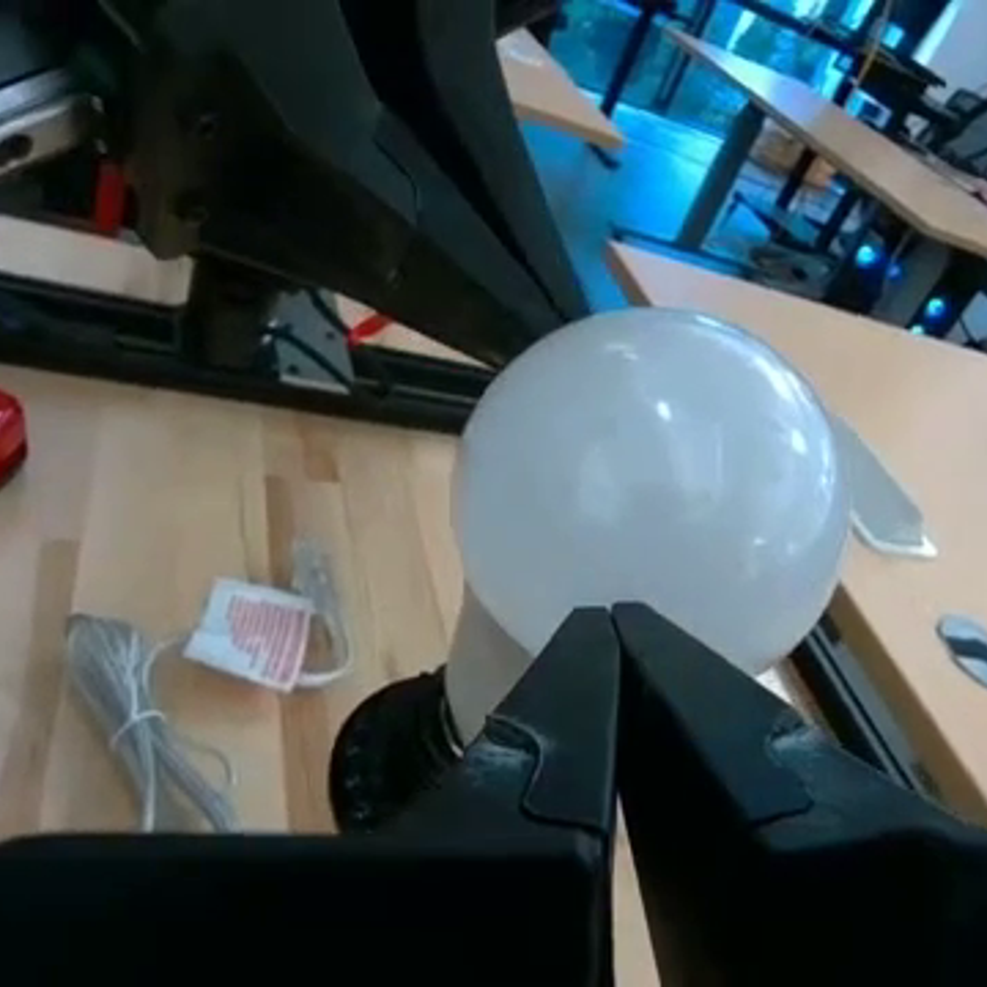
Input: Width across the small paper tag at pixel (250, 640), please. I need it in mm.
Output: I'd say 52 millimetres.
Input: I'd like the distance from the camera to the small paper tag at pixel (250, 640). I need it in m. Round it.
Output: The depth is 0.42 metres.
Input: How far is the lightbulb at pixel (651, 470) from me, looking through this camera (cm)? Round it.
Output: About 12 centimetres from the camera.
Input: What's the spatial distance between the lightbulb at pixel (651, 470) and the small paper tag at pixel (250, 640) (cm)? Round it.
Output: roughly 35 centimetres
